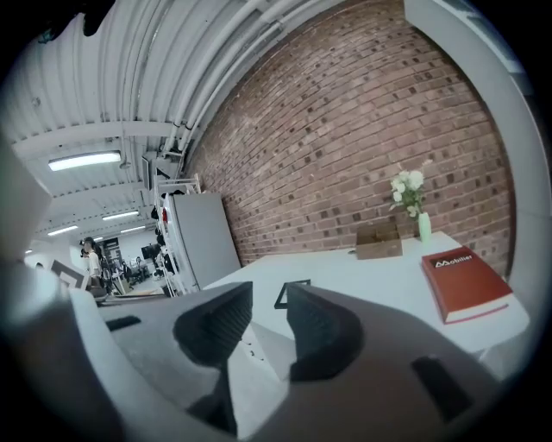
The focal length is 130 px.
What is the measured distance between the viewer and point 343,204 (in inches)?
25.85

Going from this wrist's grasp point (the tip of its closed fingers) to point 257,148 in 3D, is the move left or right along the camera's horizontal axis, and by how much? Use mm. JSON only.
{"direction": "left", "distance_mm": 97}

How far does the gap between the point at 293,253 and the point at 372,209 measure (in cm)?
59.2

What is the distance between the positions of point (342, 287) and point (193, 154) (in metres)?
2.521

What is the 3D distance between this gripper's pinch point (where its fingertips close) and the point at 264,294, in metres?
0.462

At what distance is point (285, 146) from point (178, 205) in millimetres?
998

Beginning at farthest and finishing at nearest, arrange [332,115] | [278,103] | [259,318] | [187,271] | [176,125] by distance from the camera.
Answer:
[176,125]
[187,271]
[278,103]
[332,115]
[259,318]

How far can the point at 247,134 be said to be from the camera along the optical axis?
1007mm

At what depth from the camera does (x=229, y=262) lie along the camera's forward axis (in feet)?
4.100

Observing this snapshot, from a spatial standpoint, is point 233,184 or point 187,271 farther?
point 233,184

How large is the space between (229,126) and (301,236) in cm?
127.7

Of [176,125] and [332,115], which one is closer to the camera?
[332,115]

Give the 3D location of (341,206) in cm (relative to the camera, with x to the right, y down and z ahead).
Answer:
(39.3, -7.7, 66.8)

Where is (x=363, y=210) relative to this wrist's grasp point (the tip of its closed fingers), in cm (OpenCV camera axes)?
(49.3, -10.7, 48.7)

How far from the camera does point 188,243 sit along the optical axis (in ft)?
3.289

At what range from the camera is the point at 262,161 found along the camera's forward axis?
964mm

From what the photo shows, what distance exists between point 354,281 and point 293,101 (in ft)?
3.513

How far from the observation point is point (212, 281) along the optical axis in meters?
1.072

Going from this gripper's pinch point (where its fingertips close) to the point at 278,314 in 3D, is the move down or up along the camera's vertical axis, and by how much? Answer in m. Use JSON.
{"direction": "down", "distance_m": 0.238}

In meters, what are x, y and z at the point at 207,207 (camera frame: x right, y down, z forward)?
(-0.617, -0.128, 1.203)

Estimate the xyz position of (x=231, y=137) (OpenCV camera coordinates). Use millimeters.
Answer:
(-389, -835, 1154)

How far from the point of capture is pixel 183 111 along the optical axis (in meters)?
1.055

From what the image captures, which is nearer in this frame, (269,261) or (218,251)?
(269,261)

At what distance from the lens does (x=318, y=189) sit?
0.735 metres

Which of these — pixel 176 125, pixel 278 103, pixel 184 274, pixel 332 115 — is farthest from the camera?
pixel 176 125

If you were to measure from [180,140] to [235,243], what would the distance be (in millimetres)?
1674

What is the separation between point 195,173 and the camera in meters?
1.894
